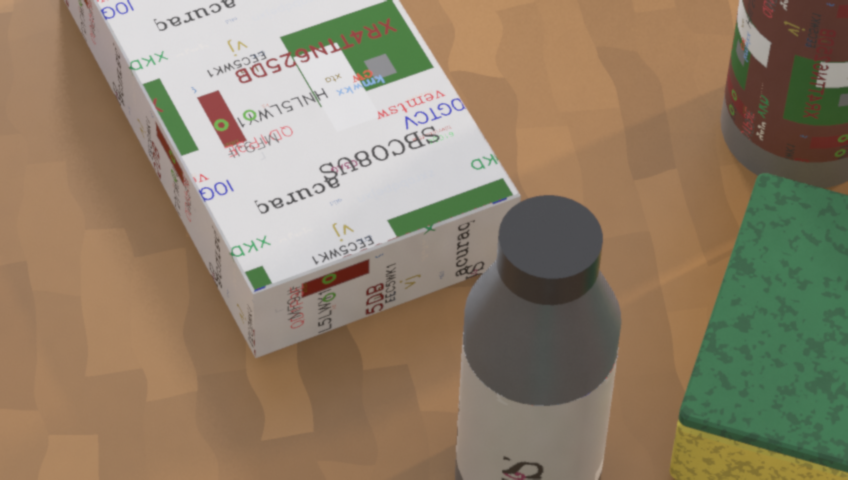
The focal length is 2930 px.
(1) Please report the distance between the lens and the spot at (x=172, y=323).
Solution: Roughly 97.5 cm
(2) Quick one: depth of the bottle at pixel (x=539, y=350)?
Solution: Roughly 85.0 cm
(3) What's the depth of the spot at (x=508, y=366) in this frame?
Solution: Roughly 85.6 cm
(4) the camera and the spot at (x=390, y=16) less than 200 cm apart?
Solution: Yes
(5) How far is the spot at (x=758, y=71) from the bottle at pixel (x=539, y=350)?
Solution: Roughly 17.7 cm
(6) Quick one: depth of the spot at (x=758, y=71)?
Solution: Roughly 98.1 cm
